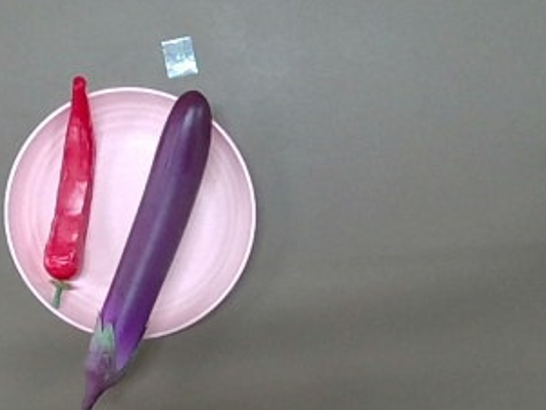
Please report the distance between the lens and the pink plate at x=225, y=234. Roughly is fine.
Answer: 56 centimetres
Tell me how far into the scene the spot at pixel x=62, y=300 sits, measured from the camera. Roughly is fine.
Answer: 55 centimetres
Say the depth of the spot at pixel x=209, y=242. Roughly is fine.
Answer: 56 centimetres
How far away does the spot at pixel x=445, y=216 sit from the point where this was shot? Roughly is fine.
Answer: 58 centimetres
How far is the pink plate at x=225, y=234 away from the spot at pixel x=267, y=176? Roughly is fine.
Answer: 6 centimetres
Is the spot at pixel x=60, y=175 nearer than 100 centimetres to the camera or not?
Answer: yes
